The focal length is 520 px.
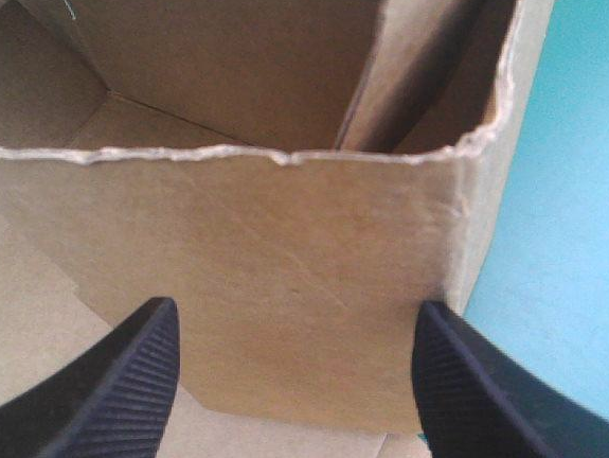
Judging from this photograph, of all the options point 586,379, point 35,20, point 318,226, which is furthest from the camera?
point 35,20

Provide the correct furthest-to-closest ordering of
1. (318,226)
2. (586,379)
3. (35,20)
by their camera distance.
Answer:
1. (35,20)
2. (586,379)
3. (318,226)

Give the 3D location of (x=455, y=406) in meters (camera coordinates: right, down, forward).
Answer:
(0.027, 0.032, 0.098)

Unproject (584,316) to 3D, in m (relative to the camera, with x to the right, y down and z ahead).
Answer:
(0.129, 0.040, 0.251)

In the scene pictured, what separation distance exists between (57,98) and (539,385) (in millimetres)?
331

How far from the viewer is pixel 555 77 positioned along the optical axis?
303mm

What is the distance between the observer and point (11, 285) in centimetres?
31.8

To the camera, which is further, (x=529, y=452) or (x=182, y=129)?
(x=182, y=129)

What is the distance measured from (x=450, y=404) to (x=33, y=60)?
31.6 centimetres

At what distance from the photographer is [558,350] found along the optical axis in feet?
0.812

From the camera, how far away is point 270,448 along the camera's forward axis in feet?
0.824

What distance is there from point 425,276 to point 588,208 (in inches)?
7.69

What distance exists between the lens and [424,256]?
0.110 metres

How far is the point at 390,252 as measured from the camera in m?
0.111

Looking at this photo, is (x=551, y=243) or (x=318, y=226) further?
(x=551, y=243)

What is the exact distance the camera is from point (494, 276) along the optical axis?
0.266 m

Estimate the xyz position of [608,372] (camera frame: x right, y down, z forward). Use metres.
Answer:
(0.134, 0.063, 0.240)

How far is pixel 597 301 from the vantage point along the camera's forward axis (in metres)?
0.252

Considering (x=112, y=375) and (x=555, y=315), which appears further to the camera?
(x=555, y=315)

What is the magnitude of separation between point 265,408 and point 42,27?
0.835ft

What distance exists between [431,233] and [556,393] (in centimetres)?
3.4

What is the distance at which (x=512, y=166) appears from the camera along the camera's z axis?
0.941ft

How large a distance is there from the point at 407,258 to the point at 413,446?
159mm
